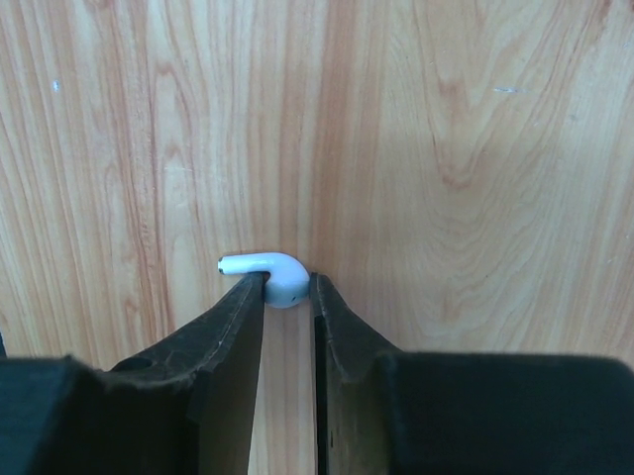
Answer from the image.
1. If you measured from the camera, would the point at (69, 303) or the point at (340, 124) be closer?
point at (340, 124)
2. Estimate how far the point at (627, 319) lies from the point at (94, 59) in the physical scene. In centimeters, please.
20.0
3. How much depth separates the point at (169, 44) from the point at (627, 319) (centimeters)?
3.4
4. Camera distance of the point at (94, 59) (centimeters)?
12.4
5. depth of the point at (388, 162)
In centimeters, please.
13.6
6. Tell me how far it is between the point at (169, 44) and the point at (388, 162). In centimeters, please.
7.5
